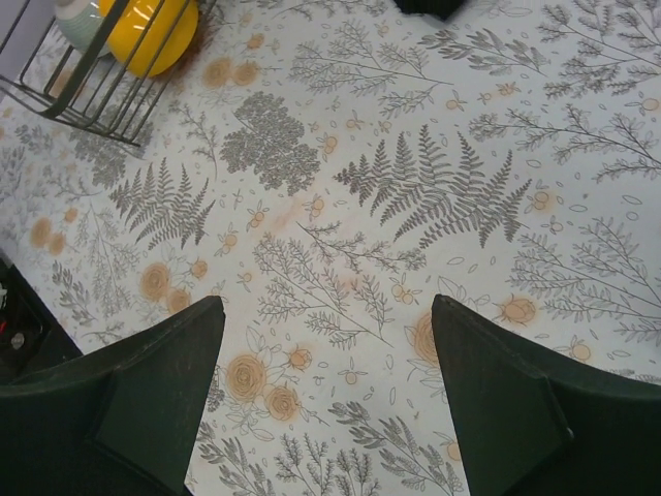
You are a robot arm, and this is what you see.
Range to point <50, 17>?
62.2 centimeters.
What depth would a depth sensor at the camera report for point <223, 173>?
41.1 centimeters.
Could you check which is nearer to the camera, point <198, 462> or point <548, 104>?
Point <548, 104>.
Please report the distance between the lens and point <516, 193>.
29.8 centimeters.
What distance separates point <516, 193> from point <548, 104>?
7.3 centimeters.
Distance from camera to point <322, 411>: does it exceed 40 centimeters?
No.
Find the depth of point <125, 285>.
43.0 centimeters.
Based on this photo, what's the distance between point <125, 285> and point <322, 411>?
25.7 centimeters.
